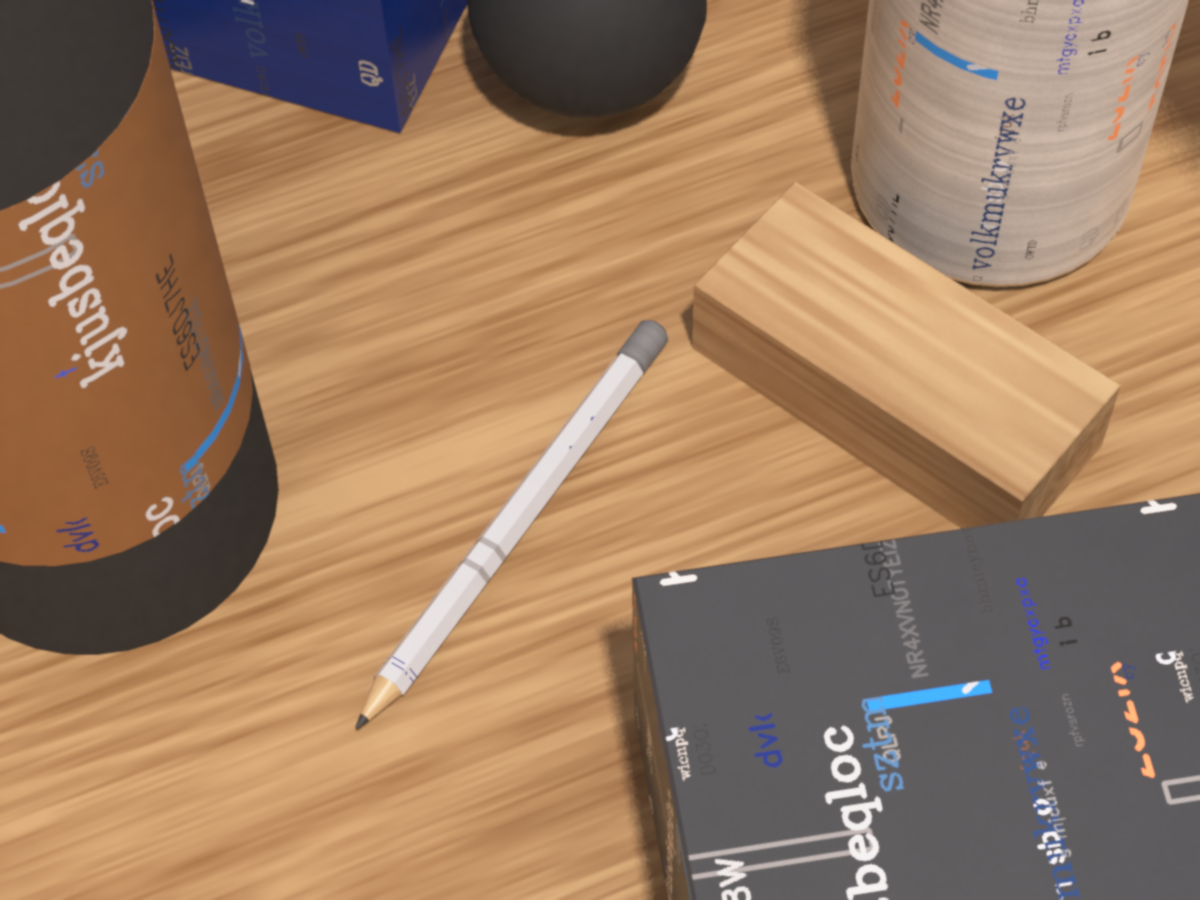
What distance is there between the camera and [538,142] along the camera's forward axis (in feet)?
1.86

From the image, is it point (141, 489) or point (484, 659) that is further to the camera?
point (484, 659)

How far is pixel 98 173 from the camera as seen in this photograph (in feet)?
1.26

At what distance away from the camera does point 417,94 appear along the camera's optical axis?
0.57 meters

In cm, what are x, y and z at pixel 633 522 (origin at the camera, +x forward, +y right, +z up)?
(51.4, 0.7, -1.6)

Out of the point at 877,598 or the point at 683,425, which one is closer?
the point at 877,598

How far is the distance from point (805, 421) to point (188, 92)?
17.6cm

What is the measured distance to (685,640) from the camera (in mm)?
430

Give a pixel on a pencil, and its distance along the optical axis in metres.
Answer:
(513, 519), 0.507 metres

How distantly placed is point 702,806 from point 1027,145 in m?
0.17

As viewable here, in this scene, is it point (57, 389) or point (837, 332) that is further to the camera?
point (837, 332)

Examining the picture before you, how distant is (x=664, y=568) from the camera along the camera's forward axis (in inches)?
19.99

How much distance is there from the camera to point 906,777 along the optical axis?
415 mm

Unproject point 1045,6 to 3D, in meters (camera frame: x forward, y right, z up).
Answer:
(0.459, 0.087, 0.086)

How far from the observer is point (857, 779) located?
0.41 meters

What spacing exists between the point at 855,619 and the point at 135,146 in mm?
153

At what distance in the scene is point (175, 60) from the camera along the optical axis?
57.8 centimetres

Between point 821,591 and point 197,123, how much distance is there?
22.3 centimetres
